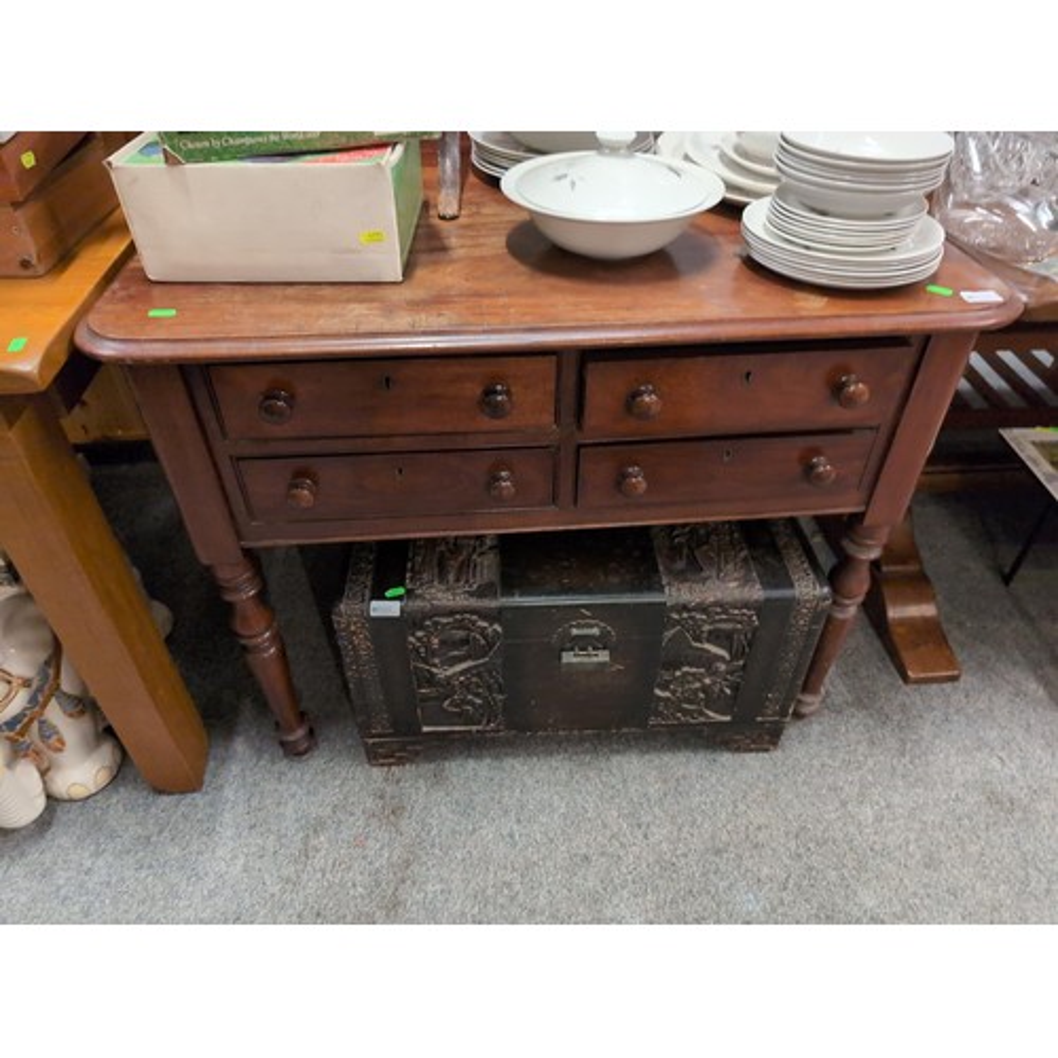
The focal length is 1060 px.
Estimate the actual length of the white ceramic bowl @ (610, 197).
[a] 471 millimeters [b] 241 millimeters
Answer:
[b]
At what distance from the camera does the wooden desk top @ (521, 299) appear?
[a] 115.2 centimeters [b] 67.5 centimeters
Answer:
[a]
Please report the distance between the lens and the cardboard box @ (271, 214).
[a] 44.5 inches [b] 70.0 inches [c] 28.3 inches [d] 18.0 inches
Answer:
[a]
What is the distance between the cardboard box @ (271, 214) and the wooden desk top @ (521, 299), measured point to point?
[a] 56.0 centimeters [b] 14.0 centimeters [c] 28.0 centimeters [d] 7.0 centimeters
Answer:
[c]
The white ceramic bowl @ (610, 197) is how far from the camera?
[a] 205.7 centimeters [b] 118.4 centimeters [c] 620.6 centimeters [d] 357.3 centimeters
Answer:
[b]
